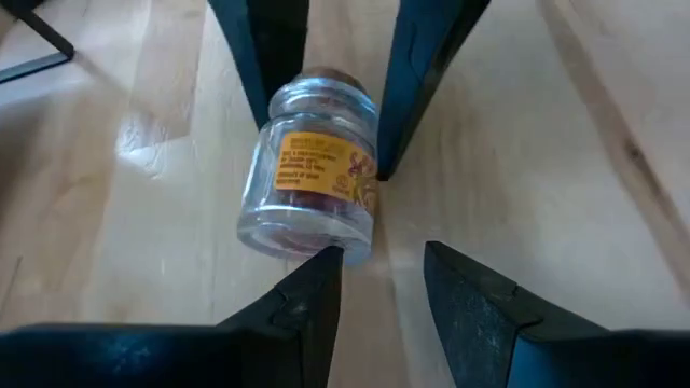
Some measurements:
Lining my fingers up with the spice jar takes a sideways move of 19 millimetres left.
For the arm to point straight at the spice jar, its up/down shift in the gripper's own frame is 25 millimetres up.
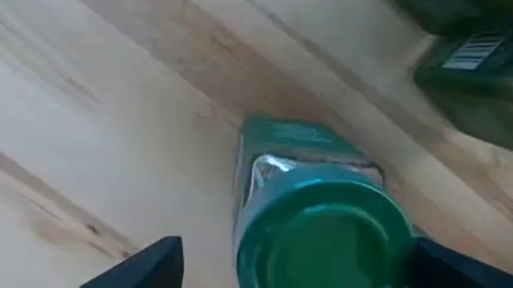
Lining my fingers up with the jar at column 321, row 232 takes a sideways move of 5 millimetres right.
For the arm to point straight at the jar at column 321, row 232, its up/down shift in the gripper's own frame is 10 millimetres up.
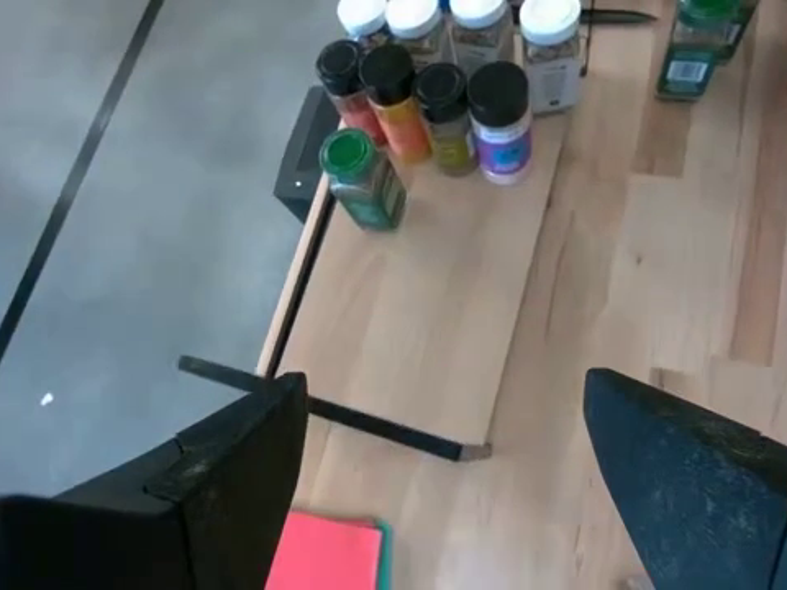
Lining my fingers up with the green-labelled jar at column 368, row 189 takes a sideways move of 31 millimetres left.
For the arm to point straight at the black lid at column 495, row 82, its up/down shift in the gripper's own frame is 73 millimetres up.
